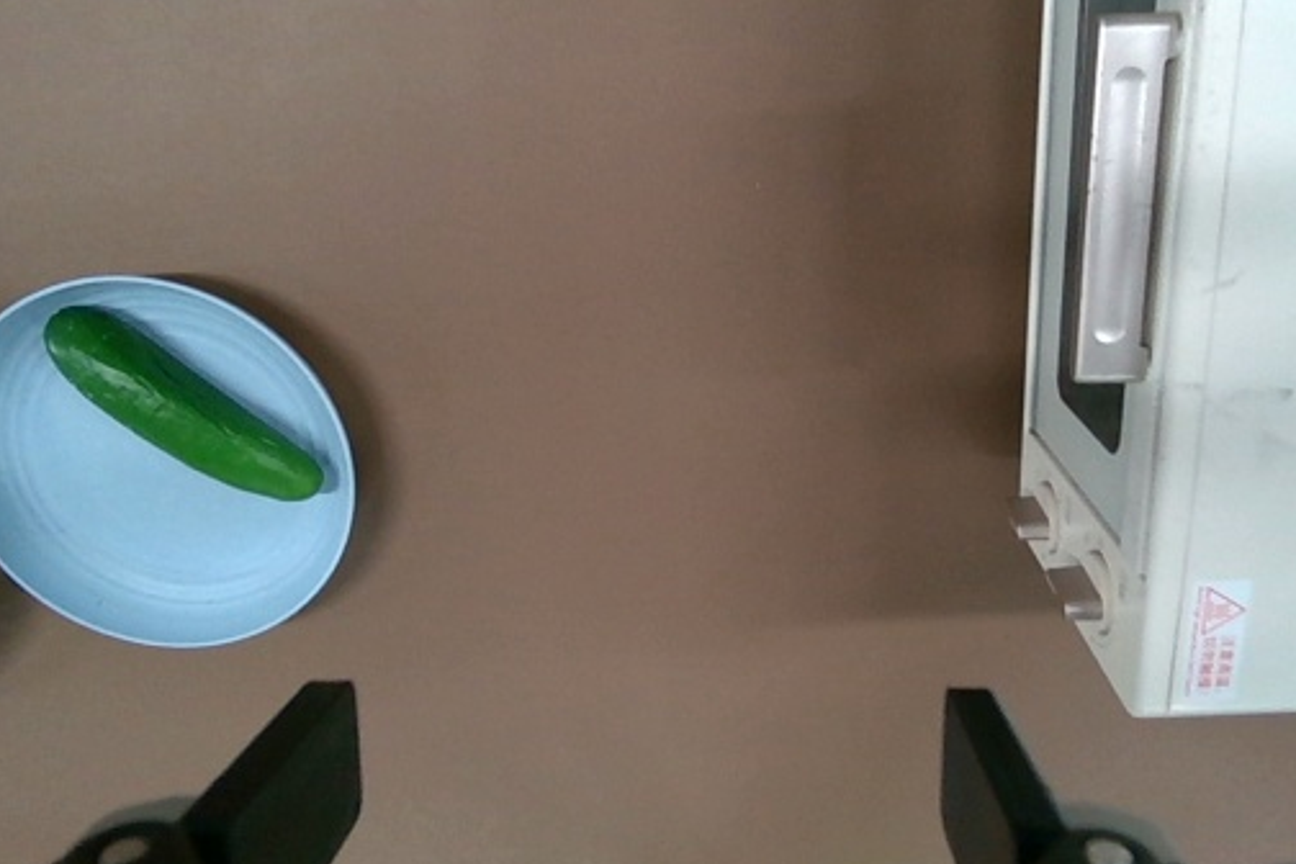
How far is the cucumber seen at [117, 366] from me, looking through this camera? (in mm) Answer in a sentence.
Measured from the camera, the cucumber seen at [117, 366] is 522 mm away.

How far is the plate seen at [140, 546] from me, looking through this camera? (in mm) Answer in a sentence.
Measured from the camera, the plate seen at [140, 546] is 587 mm away.

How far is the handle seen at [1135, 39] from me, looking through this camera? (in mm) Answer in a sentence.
Measured from the camera, the handle seen at [1135, 39] is 339 mm away.

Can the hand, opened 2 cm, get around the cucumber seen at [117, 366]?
No.

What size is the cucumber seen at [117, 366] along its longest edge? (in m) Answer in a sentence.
The longest visible dimension of the cucumber seen at [117, 366] is 0.161 m.

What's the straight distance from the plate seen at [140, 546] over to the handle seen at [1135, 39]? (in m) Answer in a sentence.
The distance separating the plate seen at [140, 546] and the handle seen at [1135, 39] is roughly 0.595 m.

